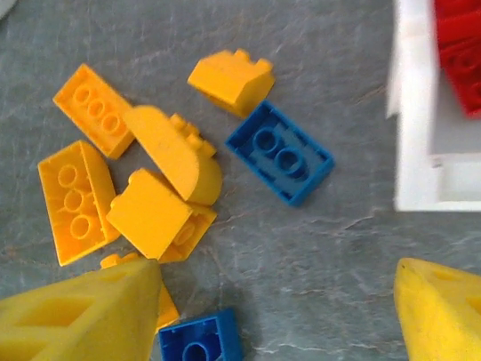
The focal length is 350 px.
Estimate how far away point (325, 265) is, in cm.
17.7
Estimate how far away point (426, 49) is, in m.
0.111
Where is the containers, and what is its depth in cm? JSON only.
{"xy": [412, 103], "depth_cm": 11.7}
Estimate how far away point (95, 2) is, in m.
0.259
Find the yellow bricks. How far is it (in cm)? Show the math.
Location: (167, 157)
Opposite edges: (142, 107), (215, 199)
Apparent size = √((215 − 142)² + (199 − 107)²) = 117 px
Real size ≈ 6.4 cm
Depth = focal length × real size / apparent size = 350 × 6.4 / 117 = 19.1 cm
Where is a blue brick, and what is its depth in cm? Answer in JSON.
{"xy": [280, 151], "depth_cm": 17.4}
